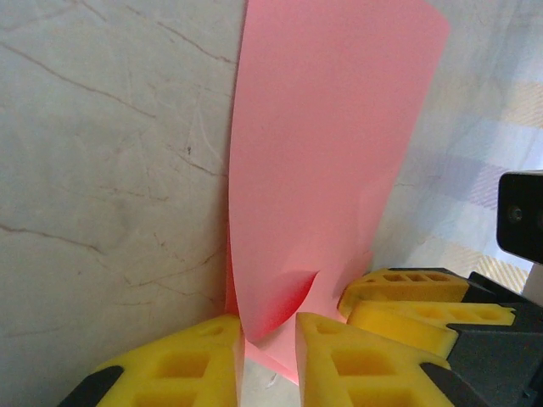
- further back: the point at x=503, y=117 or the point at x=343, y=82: the point at x=503, y=117
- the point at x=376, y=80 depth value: 11.4 centimetres
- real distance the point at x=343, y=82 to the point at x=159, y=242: 7.1 centimetres
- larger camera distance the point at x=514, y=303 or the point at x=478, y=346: the point at x=514, y=303
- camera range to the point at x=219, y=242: 8.6 centimetres
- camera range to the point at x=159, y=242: 7.2 centimetres
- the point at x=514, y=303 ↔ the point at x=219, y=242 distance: 14.2 centimetres
